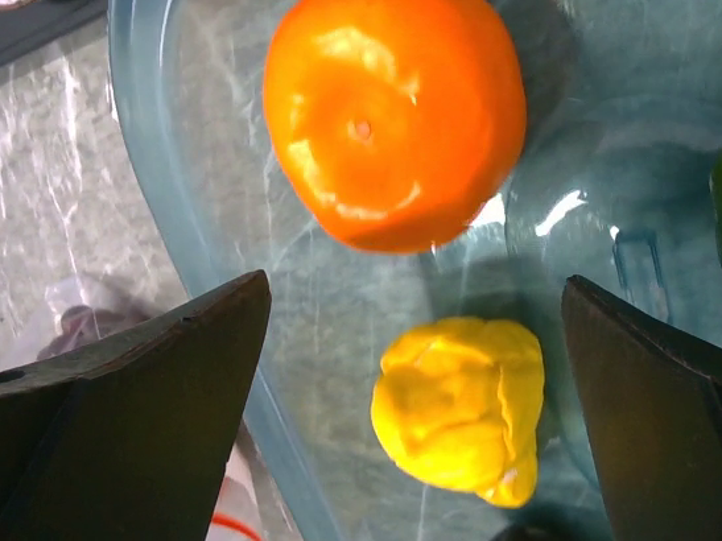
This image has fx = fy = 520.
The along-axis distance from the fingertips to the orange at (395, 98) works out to 1.0 in.
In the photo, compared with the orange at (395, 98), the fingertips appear lower.
